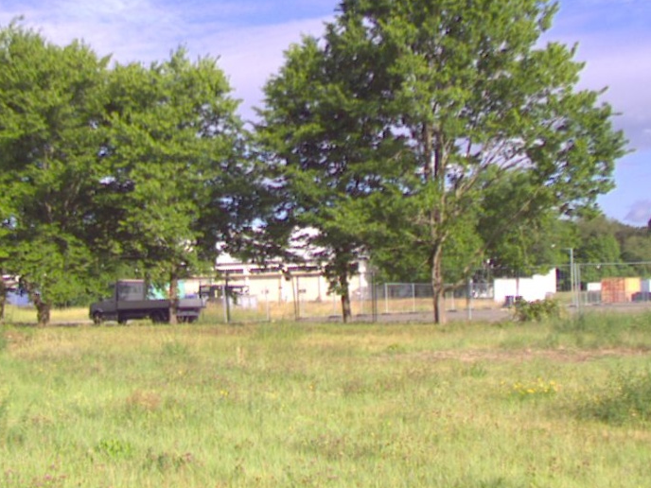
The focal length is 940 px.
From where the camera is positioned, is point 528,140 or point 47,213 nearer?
point 528,140

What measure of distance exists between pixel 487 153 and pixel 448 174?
414 cm

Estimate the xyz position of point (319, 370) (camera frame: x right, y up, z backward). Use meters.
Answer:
(-0.13, -2.03, -15.67)

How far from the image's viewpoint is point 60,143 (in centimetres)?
3807

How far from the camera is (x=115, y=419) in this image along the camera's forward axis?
32.9 feet

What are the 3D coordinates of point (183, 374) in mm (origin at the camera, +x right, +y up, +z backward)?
(-2206, -1954, -14429)

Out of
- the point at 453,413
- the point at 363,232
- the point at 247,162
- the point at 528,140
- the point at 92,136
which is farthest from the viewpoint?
the point at 247,162

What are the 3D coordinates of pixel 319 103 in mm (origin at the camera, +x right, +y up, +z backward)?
(-244, 4047, -28495)

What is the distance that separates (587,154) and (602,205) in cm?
184

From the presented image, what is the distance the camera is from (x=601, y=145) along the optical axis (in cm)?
2653

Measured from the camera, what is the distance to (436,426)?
30.6 ft

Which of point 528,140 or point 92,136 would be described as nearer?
point 528,140

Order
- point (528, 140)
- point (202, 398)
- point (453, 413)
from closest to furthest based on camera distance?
point (453, 413) → point (202, 398) → point (528, 140)

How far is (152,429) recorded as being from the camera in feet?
29.9

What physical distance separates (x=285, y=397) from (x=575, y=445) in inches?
146

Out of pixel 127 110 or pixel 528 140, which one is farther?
pixel 127 110

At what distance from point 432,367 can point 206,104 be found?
19.3 m

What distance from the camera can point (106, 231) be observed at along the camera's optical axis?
35296mm

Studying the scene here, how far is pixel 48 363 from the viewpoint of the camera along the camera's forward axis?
1673 cm

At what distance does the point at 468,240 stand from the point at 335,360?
1011cm

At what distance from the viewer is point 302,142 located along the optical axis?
94.7ft

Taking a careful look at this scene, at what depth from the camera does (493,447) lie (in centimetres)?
850

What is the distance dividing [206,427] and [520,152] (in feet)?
64.6
